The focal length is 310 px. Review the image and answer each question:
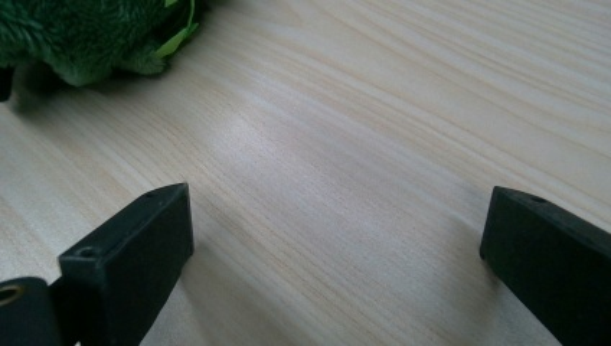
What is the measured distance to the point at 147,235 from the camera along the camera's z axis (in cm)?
6.5

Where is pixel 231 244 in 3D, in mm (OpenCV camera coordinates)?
(-24, 23, 100)

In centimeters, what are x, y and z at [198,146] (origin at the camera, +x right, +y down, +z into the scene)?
(-4.0, -1.0, 11.7)

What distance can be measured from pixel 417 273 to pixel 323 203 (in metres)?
0.04

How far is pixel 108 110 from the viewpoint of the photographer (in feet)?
0.41

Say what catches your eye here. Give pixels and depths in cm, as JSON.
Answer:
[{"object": "plush toy", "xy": [87, 33], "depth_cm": 11.1}]

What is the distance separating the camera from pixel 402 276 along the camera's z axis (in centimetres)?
9.5

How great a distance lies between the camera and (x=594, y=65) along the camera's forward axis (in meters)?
0.13

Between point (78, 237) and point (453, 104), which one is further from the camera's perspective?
point (453, 104)

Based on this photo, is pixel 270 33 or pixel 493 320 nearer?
pixel 493 320

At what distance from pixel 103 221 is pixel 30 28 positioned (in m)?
0.07

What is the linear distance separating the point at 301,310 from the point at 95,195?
81mm

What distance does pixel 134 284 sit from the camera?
0.201ft

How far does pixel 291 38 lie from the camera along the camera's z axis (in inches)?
5.66

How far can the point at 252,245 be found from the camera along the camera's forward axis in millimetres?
100

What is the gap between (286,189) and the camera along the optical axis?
10.9 centimetres

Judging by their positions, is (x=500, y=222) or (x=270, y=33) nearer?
(x=500, y=222)

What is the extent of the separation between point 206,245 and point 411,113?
90 millimetres
